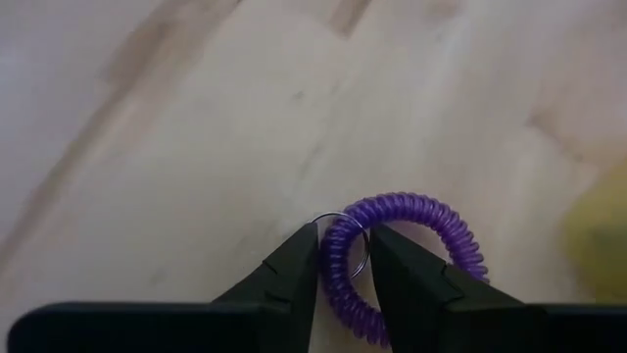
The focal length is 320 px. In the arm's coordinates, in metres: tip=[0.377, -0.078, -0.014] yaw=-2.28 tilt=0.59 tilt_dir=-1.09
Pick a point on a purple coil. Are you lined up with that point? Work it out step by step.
Purple coil: pixel (402, 206)
Spot straight below the gripper: (345, 234)
Offset right in the image ≈ 0.018 m
Offset up in the image ≈ 0.009 m
Image right, in the arm's axes = (cos(yaw), sin(yaw)) = (cos(-2.28), sin(-2.28)) = (-0.651, -0.759)
Image up, in the arm's axes = (-sin(yaw), cos(yaw)) = (0.759, -0.651)
Move = offset right · image right + offset up · image up = 0.018 · (-0.651, -0.759) + 0.009 · (0.759, -0.651) = (-0.005, -0.020) m
Target = tip + move = (0.377, -0.078) + (-0.005, -0.020) = (0.372, -0.098) m
Distance to move = √((-0.005)² + (-0.020)²) = 0.021 m
Lined up (within 0.02 m)? 0.021 ≥ 0.02, so no
